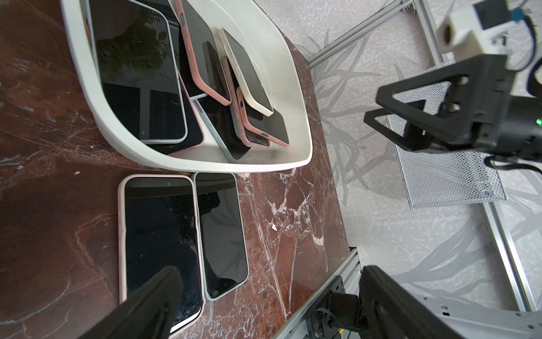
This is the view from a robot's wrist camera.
[request] From the TCP, which is closer: the white storage box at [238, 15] or the pink-cased phone at [179, 11]? Use a full sentence.
[reply] Weighing the white storage box against the pink-cased phone at [179, 11], the one closer to the hand is the pink-cased phone.
